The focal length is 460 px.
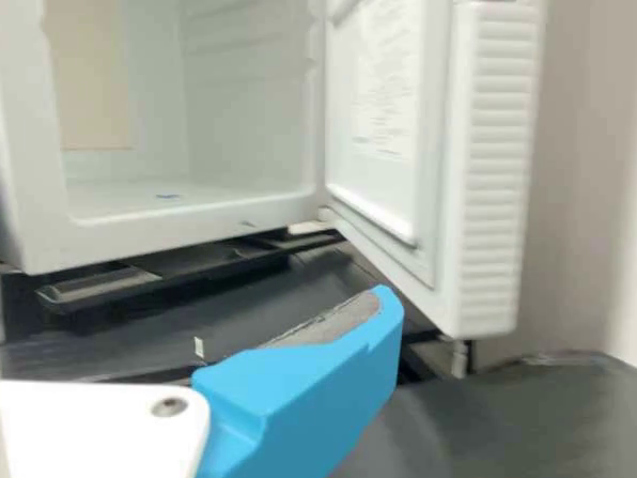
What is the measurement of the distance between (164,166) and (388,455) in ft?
1.853

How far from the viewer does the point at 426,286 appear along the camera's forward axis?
271 mm

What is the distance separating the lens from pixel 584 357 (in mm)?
284

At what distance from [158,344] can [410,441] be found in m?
0.189

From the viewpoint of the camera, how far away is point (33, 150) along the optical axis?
1.095ft

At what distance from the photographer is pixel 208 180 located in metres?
0.642

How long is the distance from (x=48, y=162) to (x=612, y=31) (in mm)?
382

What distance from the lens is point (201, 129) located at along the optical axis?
0.656 meters

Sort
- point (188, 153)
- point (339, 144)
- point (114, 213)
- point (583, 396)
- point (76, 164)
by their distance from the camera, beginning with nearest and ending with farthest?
1. point (583, 396)
2. point (114, 213)
3. point (339, 144)
4. point (76, 164)
5. point (188, 153)

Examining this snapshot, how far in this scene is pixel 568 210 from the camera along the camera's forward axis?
324 mm

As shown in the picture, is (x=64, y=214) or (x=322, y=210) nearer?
(x=64, y=214)

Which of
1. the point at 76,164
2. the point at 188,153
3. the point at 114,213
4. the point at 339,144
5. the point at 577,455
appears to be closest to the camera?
the point at 577,455

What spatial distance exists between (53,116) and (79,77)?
29.6 cm

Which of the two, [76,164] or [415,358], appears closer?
[415,358]

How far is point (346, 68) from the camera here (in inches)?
16.91

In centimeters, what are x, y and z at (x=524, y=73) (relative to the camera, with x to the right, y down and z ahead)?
(9.7, -7.8, 22.1)

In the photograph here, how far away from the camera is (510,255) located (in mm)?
241

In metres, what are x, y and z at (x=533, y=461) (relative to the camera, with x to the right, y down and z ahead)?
(0.091, 0.095, 0.200)

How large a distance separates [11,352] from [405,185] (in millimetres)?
288

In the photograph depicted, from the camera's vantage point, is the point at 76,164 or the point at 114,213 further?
the point at 76,164

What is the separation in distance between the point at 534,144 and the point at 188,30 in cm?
49.8

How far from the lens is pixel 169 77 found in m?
0.654

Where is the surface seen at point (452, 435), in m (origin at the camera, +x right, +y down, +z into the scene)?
(0.062, 0.091, 0.217)
